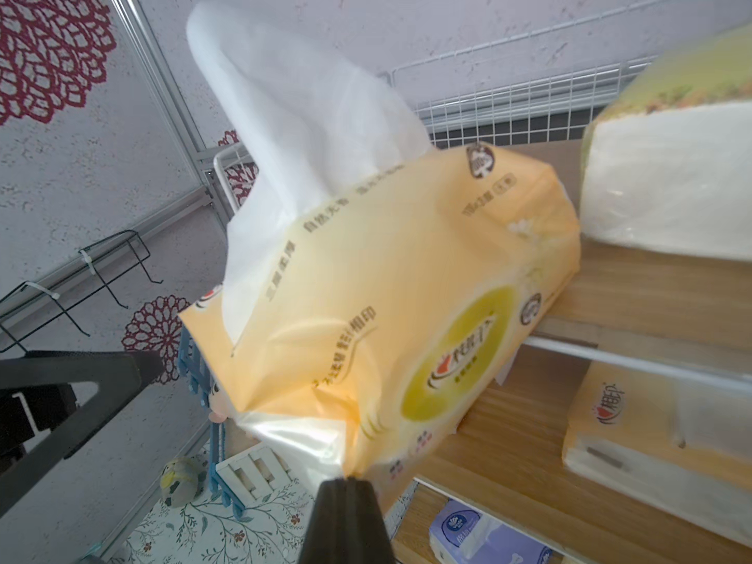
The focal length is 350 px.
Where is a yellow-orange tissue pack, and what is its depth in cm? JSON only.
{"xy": [334, 346], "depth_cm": 10.1}
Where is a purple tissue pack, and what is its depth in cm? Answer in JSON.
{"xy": [496, 560], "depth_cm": 37.2}
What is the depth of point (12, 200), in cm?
50.1
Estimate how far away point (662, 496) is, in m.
0.208
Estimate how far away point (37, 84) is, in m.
0.511
